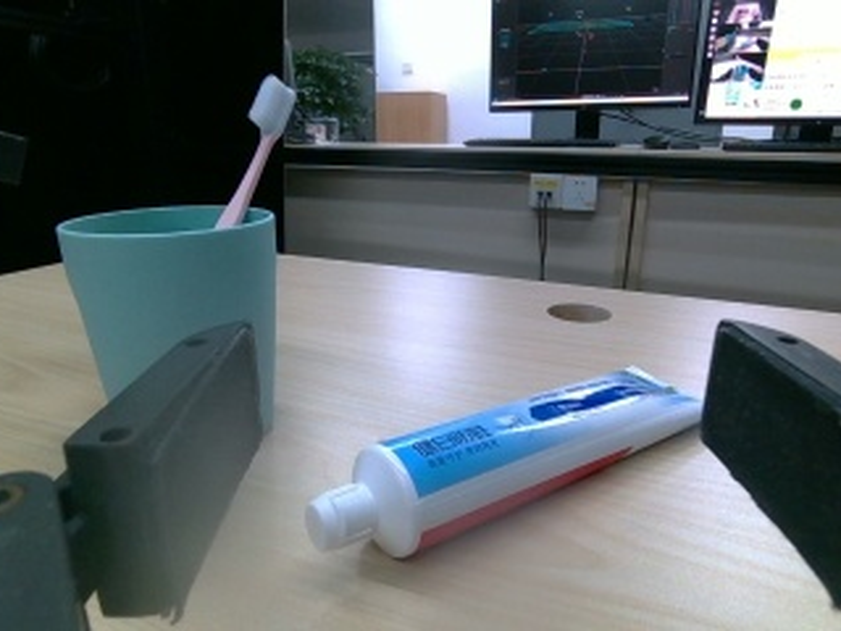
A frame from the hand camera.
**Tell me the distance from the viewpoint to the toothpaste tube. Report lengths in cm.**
18.3 centimetres.

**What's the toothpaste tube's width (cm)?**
3.4 centimetres.

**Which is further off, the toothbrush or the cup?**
The toothbrush.

